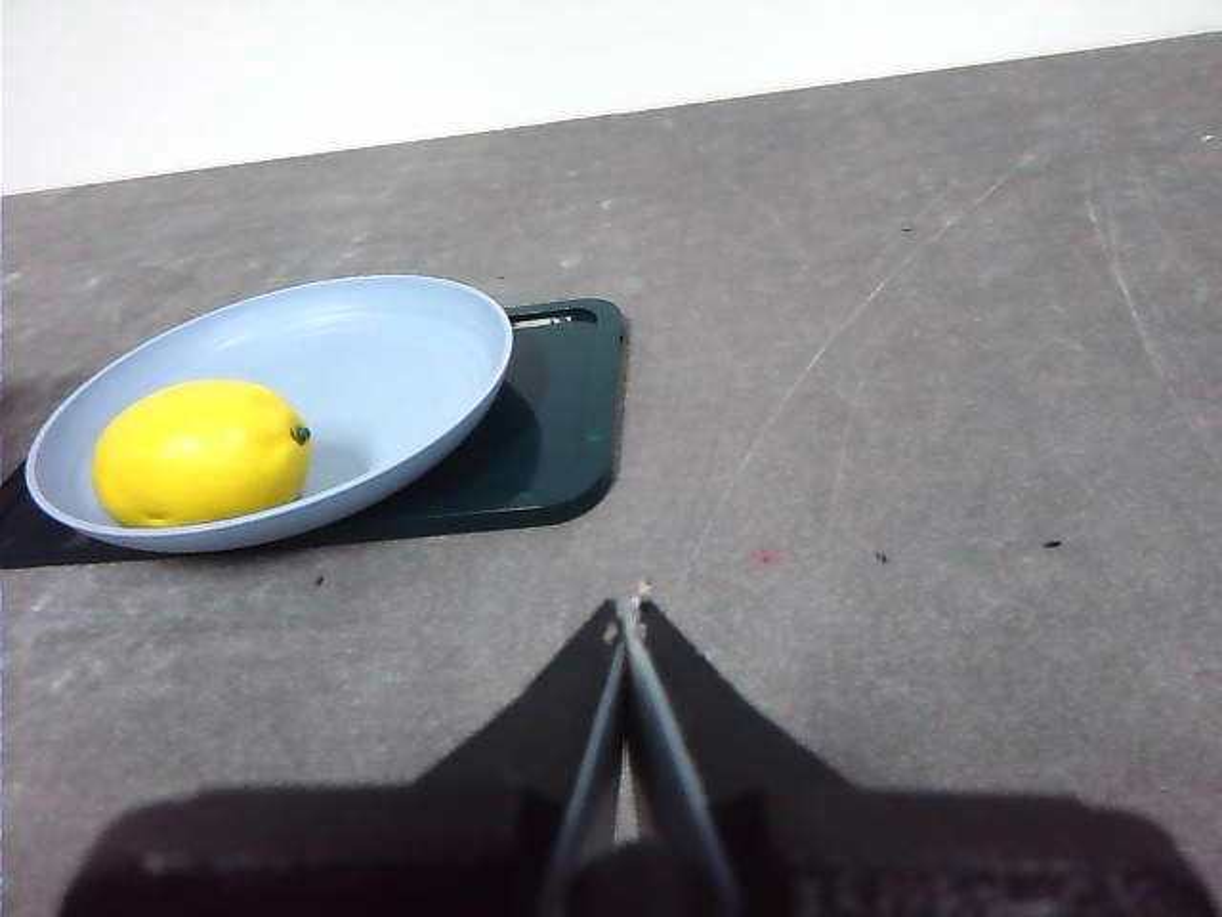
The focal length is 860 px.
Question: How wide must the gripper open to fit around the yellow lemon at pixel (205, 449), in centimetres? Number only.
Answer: 5.1

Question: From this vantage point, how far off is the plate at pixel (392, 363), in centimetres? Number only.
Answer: 40.9

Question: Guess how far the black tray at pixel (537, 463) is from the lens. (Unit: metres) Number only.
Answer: 0.341

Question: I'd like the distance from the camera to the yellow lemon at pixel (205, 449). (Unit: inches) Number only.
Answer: 11.5

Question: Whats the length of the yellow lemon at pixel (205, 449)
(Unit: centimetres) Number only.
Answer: 7.3

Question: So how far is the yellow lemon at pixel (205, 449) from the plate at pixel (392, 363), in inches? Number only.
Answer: 5.0

